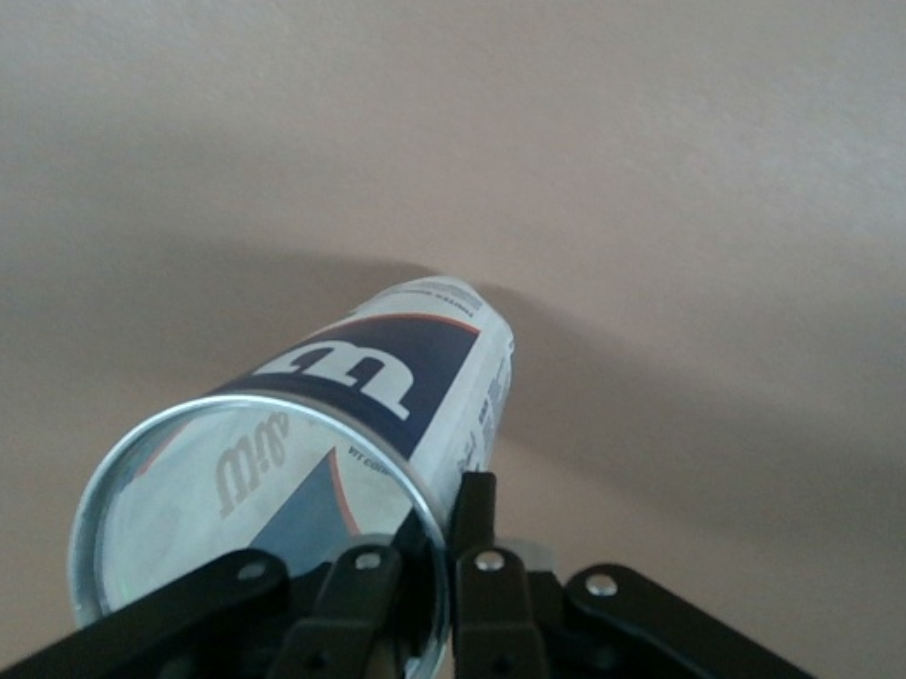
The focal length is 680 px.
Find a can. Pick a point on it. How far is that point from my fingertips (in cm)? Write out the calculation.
Where the fingertips would meet: pixel (456, 538), depth ≈ 16.4 cm
Can: pixel (356, 431), depth ≈ 12.9 cm
Ahead = object depth − fingertip depth = 12.9 − 16.4 = -3.5 cm
Right of the fingertips ≈ -1.7 cm
Down from the fingertips ≈ -3.4 cm
Straight-line distance = √(ahead² + right² + down²) = √((-3.5)² + (-1.7)² + (-3.4)²) = 5.2 cm
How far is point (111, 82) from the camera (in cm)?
33.2
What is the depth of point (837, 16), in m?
0.322
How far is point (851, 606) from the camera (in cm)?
37.7
